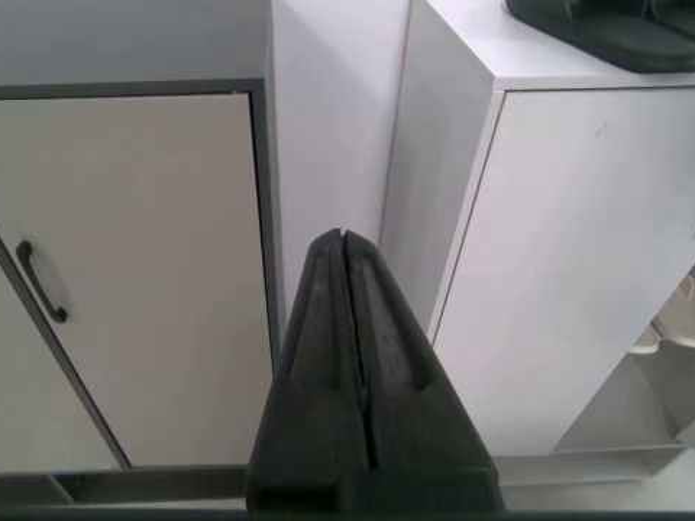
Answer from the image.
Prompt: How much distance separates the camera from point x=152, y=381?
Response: 0.484 m

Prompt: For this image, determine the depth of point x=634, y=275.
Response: 0.436 m

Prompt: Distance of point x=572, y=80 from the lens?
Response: 0.310 m

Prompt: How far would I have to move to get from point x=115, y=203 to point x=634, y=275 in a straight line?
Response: 0.435 m

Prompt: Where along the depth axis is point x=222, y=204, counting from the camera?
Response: 0.344 m

